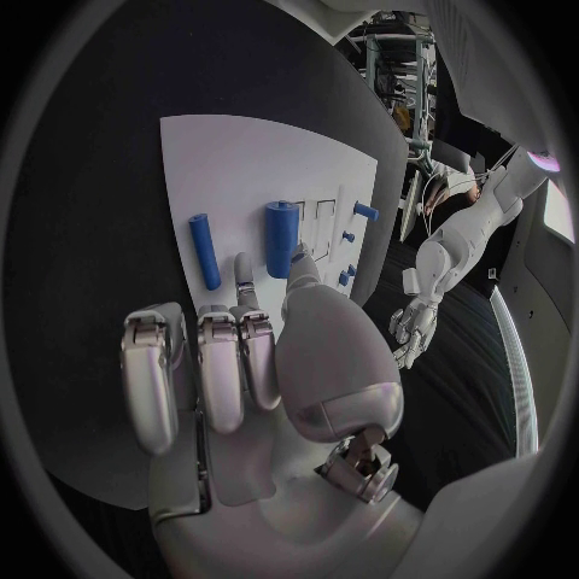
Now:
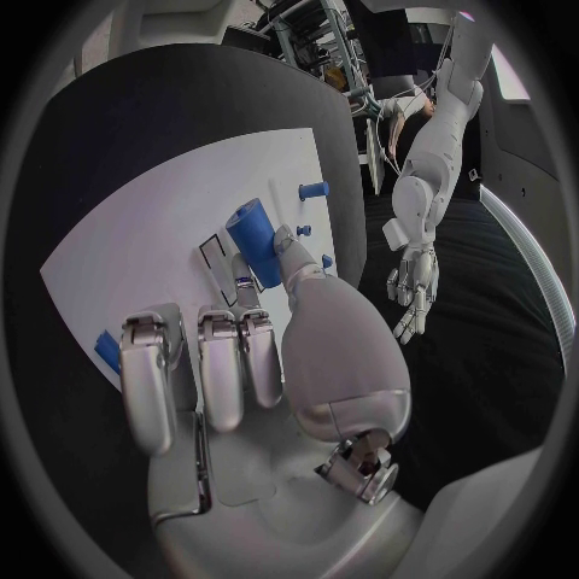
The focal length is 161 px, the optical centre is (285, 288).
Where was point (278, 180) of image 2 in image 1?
[345, 188]
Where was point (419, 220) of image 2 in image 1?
[433, 280]
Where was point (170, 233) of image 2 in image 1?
[275, 178]
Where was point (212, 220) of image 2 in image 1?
[301, 189]
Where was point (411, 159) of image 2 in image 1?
[443, 230]
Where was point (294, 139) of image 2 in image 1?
[364, 163]
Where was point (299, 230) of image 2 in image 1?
[345, 235]
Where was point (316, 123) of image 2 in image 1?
[381, 158]
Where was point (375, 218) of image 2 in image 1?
[392, 262]
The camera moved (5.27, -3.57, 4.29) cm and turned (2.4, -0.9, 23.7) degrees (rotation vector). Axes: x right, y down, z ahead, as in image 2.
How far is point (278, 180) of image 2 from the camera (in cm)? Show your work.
In image 1: (345, 188)
Lens distortion: too large to triangulate
Depth by eye: about 19.7 cm
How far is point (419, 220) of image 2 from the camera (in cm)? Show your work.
In image 1: (433, 280)
Lens distortion: too large to triangulate
Depth by eye: about 22.7 cm
